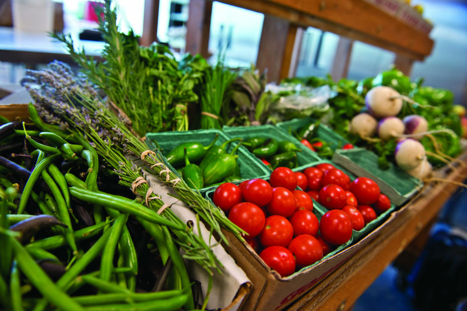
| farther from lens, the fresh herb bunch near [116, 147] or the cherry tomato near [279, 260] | the fresh herb bunch |
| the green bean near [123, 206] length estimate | 11.0 cm |
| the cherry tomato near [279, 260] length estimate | 3.6 cm |
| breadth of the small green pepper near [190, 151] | 2.6 cm |
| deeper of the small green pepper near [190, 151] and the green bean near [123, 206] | the small green pepper |
